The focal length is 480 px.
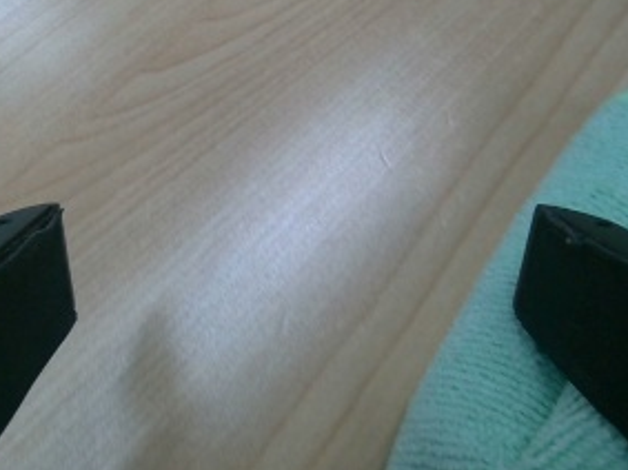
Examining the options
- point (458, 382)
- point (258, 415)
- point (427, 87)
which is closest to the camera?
point (458, 382)

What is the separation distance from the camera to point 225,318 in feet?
0.418

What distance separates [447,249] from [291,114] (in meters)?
0.063

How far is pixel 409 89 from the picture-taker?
0.521 feet

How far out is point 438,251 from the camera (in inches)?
5.47

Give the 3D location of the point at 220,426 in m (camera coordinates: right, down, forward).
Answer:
(-0.023, 0.048, 0.118)

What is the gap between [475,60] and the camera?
165 millimetres

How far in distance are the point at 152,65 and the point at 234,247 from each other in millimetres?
72

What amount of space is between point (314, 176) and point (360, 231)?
0.022 metres

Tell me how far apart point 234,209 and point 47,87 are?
78mm

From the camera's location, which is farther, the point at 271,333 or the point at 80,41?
the point at 80,41

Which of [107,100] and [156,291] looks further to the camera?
[107,100]

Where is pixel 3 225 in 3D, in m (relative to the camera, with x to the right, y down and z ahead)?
(-0.051, -0.002, 0.074)

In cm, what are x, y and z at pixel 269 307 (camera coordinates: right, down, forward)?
(-1.2, 1.9, 13.0)

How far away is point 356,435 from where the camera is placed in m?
0.120

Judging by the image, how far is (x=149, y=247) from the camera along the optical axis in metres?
0.133

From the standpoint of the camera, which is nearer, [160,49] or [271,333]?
[271,333]

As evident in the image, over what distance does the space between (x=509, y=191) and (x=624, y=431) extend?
88 millimetres

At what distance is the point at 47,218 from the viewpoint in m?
0.079

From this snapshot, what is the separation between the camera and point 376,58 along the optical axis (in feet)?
0.534

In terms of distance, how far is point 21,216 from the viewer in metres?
0.076

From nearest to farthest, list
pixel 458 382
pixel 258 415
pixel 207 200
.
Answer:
pixel 458 382 → pixel 258 415 → pixel 207 200

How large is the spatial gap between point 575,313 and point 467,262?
0.200 feet
